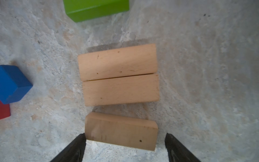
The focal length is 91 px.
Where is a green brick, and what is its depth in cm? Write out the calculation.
Pixel: (96, 9)
Edge pixels: (65, 11), (125, 11)
Apparent size = 125 - 65 = 60 px
True size: about 5.7 cm
Distance = focal length * true size / apparent size = 91 * 5.7 / 60 = 8.6 cm
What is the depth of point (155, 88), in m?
0.09
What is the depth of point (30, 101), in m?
0.12
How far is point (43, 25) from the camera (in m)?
0.10
